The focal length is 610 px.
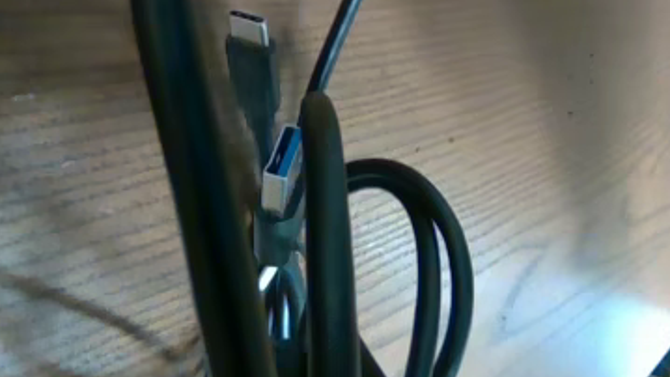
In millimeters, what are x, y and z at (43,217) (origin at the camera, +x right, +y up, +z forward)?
(-63, -6, 128)

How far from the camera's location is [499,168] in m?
0.283

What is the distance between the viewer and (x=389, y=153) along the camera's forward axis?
0.215 m

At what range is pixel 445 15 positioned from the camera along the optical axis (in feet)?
0.714

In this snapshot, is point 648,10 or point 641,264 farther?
point 641,264

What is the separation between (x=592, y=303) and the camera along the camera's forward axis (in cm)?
45.5

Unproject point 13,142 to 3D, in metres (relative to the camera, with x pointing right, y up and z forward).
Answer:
(-0.065, 0.009, 0.119)

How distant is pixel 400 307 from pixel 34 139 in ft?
0.540

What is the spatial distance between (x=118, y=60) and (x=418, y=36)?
113mm

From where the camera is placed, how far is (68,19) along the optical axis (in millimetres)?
119

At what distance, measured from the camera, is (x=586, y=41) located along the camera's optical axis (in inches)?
12.54

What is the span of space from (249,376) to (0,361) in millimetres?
97

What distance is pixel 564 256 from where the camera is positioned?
0.383m

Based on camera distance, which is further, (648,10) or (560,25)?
(648,10)

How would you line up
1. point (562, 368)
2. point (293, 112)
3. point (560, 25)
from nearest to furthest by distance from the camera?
point (293, 112), point (560, 25), point (562, 368)

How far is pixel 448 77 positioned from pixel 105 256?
14.4 cm

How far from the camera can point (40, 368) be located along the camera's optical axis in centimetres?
13.8

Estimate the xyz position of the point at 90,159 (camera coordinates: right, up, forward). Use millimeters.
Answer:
(-55, 7, 132)

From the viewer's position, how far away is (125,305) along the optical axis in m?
0.151

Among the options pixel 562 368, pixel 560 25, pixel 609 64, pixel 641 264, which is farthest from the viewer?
pixel 641 264

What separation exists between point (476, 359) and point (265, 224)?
0.697 ft

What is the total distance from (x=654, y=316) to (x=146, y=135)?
0.626 metres

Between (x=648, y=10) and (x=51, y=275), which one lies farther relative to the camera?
(x=648, y=10)
